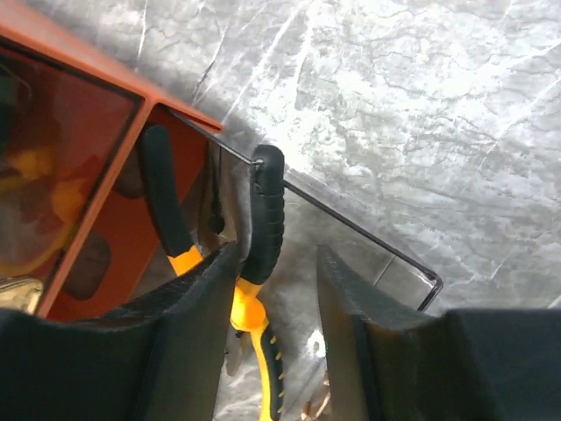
How big is the gap between the gripper tips and the yellow-and-black-handled pliers seen at (180, 254) (cm)? Roughly is fine.
=> About 4 cm
